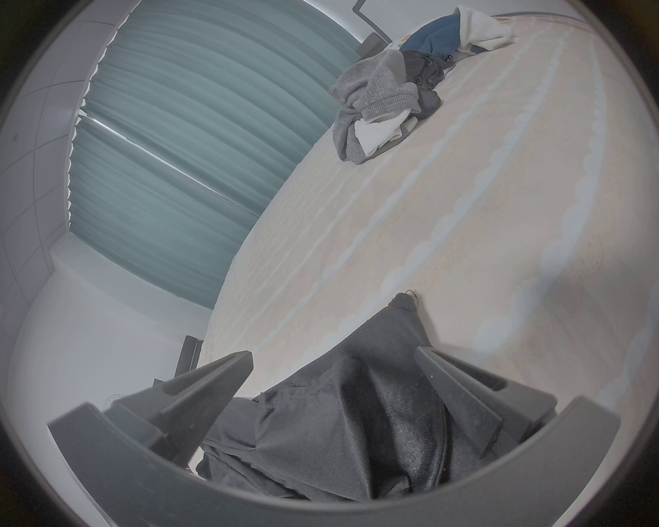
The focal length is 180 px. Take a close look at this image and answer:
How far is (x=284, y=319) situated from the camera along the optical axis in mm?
248

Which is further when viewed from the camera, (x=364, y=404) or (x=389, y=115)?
(x=389, y=115)

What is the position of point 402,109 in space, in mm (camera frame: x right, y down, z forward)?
(102, -211, 187)

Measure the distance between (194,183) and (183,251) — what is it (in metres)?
0.824

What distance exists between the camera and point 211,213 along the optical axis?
4.967 feet

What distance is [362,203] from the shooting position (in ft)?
0.751

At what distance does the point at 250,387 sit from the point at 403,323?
0.901 feet

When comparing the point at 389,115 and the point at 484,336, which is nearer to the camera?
the point at 484,336

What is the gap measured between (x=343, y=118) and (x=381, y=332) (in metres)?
0.386

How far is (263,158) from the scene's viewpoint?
1320 millimetres

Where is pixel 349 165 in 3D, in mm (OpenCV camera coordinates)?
(42, -199, 334)

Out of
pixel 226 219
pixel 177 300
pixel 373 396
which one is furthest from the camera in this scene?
pixel 177 300

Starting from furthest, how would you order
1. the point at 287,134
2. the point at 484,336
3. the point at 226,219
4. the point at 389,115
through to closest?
the point at 226,219 > the point at 287,134 > the point at 389,115 > the point at 484,336

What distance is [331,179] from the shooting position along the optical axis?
375mm

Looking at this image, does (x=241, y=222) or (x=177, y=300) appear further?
(x=177, y=300)

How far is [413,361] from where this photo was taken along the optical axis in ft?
0.300

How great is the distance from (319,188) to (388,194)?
9.80 inches

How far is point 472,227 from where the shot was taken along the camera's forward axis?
0.105 meters

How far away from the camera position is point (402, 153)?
0.686ft

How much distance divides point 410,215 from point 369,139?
0.178 metres

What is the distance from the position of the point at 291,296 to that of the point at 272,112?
1.557m

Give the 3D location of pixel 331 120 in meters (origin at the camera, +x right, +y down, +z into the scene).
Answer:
(0.019, -1.156, 1.200)

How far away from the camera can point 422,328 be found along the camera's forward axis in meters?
0.097
